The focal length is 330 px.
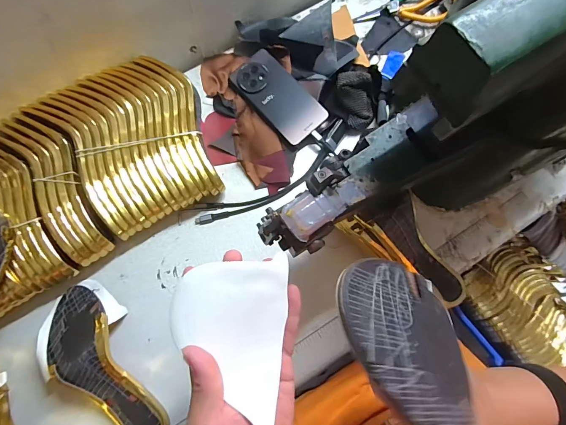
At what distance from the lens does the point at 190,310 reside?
265 mm

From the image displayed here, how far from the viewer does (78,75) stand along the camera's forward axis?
48.8 cm

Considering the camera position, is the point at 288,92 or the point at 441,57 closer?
the point at 441,57

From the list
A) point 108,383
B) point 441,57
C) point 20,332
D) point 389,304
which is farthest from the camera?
point 20,332

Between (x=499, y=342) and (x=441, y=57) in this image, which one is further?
(x=499, y=342)

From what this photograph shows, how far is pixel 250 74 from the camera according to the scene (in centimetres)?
52.9

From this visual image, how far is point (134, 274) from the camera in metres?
0.47

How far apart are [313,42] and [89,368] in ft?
1.84

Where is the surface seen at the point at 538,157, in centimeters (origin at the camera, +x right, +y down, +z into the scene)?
(27.9, -6.0, 36.1)

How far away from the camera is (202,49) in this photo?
57.4cm

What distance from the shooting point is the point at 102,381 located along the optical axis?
1.305ft

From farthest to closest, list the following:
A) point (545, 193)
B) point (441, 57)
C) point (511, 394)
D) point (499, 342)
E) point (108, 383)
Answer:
1. point (499, 342)
2. point (545, 193)
3. point (108, 383)
4. point (511, 394)
5. point (441, 57)

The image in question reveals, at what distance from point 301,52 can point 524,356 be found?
793mm

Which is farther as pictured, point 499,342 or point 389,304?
point 499,342

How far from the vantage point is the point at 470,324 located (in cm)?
71.0

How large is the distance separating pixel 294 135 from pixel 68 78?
13.53 inches

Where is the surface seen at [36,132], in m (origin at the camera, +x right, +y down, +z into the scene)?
(-0.324, -0.105, 0.430)

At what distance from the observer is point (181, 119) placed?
45.9 centimetres

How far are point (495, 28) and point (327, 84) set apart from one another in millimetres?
351

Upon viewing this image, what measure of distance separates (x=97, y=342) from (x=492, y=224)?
0.59 meters

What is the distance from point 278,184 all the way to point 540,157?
32.2 cm

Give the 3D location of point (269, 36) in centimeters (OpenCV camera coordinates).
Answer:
(-2.3, -28.2, 53.7)

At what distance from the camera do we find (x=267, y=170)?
0.51 m
